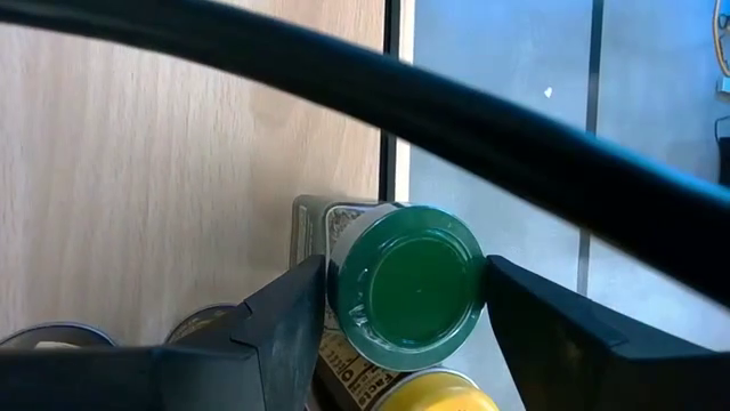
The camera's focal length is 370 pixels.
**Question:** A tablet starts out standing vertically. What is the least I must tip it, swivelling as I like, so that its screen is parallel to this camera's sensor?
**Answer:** 64 deg.

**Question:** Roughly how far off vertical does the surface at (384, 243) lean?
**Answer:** 69 deg.

